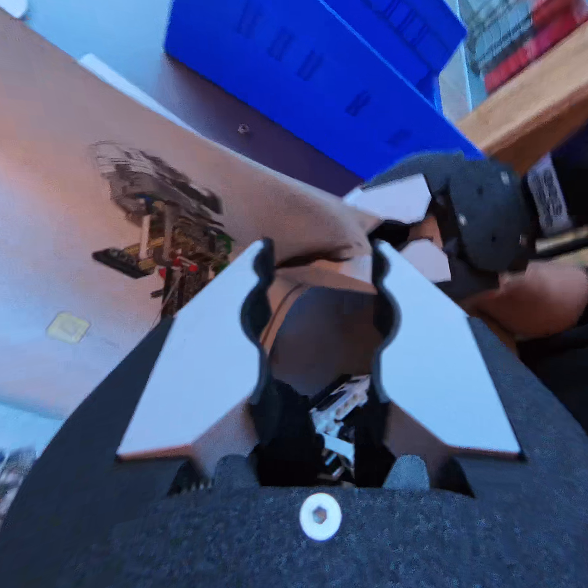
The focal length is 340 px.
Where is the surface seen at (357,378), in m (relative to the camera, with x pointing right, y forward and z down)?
(0.048, 0.243, 0.061)

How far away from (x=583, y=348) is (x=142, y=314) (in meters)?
0.46

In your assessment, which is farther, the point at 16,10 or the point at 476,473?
the point at 16,10

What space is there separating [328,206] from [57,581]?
0.14m

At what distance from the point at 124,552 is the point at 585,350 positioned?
0.48m

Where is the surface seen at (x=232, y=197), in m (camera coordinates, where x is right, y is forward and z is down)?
(-0.026, 0.154, -0.043)

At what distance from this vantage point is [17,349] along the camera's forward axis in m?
0.15

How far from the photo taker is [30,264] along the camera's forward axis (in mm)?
168

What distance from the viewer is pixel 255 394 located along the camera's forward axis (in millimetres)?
74

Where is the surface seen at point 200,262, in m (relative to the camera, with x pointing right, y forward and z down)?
(-0.054, 0.210, -0.020)

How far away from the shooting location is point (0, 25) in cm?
11.1

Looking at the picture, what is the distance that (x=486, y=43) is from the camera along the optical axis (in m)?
3.23

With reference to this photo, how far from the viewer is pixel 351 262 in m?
0.18

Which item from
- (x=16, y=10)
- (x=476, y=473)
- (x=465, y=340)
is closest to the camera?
(x=476, y=473)

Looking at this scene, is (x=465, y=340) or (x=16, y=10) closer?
(x=465, y=340)

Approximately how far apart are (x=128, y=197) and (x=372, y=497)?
180mm

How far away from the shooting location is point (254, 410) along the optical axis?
7.2 centimetres

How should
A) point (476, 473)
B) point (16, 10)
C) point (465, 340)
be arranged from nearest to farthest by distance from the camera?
1. point (476, 473)
2. point (465, 340)
3. point (16, 10)

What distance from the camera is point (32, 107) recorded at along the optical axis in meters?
0.14

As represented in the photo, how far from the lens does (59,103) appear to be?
0.13 metres

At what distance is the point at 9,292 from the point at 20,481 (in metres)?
0.08

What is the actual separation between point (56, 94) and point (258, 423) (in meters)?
0.14
